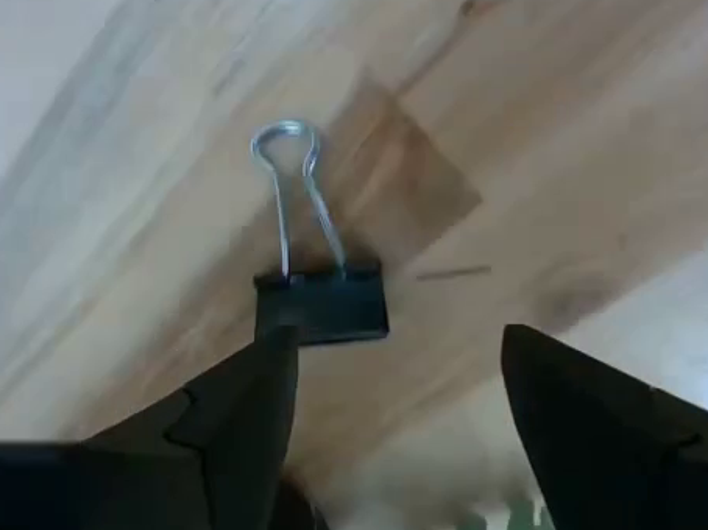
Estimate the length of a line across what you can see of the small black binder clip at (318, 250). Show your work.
Actual size ≈ 5.1 cm
Edges: (315, 132), (322, 344)
Apparent size = √((322 − 315)² + (344 − 132)²) = 212 px
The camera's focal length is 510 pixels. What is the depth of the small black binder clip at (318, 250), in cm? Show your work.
Distance from the camera = focal length × actual size ÷ apparent size = 510 × 5.1 ÷ 212 = 12.3 cm
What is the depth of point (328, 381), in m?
0.149
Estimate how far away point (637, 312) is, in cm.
12.9
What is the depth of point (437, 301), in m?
0.133
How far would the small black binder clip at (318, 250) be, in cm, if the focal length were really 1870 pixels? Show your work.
Distance from the camera = focal length × actual size ÷ apparent size = 1870 × 5.1 ÷ 212 = 45.0 cm
